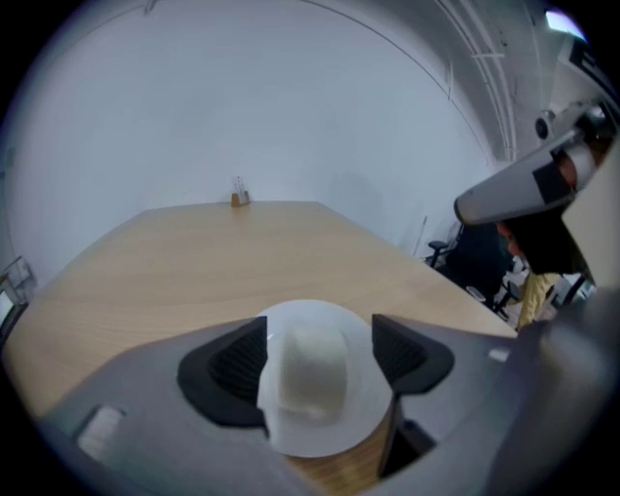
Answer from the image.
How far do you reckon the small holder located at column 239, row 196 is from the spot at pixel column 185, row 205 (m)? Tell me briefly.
It's about 0.289 m.
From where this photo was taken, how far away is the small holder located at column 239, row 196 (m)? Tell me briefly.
That's 0.577 m.
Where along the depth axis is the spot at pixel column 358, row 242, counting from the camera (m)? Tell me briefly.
Roughly 0.380 m from the viewpoint.
